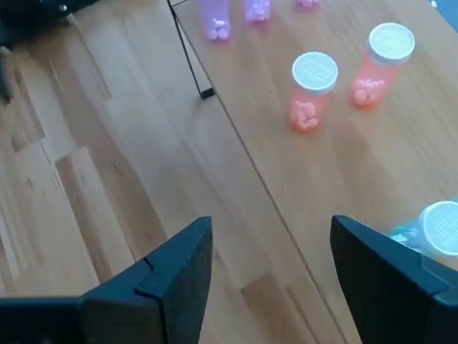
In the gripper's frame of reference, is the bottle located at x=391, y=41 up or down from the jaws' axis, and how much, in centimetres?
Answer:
up by 6.1
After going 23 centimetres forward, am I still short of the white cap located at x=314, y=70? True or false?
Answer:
False.
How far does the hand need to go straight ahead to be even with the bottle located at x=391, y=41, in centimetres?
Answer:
10.9
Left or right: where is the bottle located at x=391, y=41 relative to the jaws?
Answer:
right
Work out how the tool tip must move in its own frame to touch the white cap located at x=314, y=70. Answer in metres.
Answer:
right by 0.029; up by 0.045; forward by 0.102
